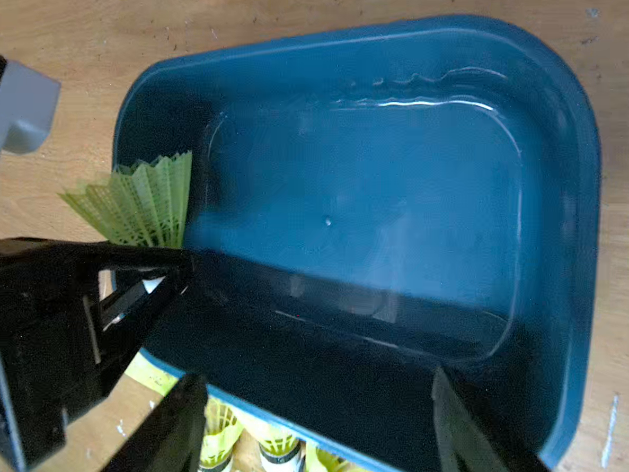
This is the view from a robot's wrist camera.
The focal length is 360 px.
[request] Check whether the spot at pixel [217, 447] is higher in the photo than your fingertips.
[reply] No.
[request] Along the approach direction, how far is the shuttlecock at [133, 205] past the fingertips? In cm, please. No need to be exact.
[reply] About 11 centimeters along the axis.
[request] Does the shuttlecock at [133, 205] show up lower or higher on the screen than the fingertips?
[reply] In the picture, the shuttlecock at [133, 205] appears higher than the fingertips.
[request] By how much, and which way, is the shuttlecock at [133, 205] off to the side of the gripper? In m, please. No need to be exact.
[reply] 0.10 meters left or so.
